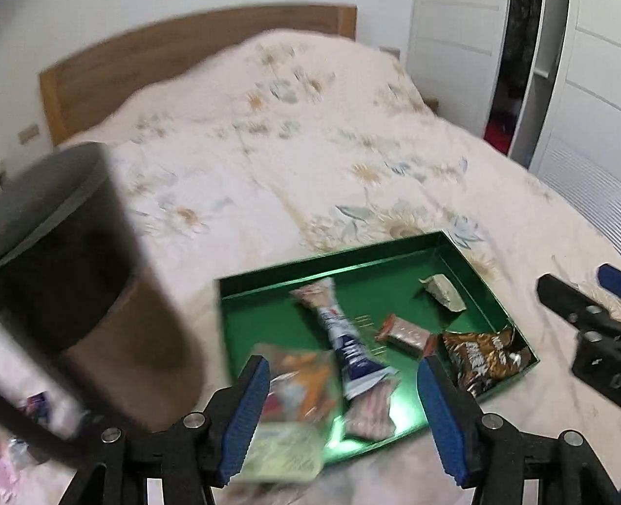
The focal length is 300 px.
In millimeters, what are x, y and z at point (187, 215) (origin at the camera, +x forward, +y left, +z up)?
(479, 209, 66)

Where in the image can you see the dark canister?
(71, 267)

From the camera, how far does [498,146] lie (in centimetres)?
147.2

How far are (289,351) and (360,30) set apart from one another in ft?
6.55

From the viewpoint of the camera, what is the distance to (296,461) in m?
0.16

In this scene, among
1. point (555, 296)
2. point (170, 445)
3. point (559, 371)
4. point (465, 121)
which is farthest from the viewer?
point (465, 121)

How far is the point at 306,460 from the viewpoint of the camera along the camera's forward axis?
0.519 ft

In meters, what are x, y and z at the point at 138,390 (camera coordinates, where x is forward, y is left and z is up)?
(0.188, 0.138, -0.102)

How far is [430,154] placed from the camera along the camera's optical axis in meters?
0.66

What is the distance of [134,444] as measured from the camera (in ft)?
0.20

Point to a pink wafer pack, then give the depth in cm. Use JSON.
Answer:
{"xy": [369, 411], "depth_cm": 22.4}

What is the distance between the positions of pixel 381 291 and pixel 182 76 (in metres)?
1.53

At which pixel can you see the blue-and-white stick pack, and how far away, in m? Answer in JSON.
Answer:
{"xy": [340, 340], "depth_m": 0.250}

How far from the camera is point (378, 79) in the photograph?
92.7 cm

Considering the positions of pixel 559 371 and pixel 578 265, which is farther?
pixel 578 265

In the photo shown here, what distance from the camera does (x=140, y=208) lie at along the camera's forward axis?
51.7 centimetres

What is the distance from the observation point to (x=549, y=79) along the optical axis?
93.5 centimetres

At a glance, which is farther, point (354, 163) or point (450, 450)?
point (354, 163)

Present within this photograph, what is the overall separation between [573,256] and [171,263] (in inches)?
25.97

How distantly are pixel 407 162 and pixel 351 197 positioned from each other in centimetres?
21.9
